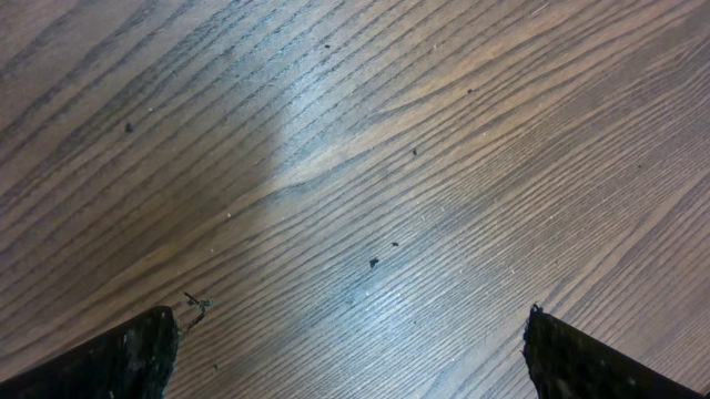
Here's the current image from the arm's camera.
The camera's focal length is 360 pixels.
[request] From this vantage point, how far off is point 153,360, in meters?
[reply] 0.084 meters
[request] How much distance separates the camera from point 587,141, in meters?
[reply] 0.227 meters
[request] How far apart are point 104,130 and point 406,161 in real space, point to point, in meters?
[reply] 0.143 meters
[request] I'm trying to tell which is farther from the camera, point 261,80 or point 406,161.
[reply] Point 406,161
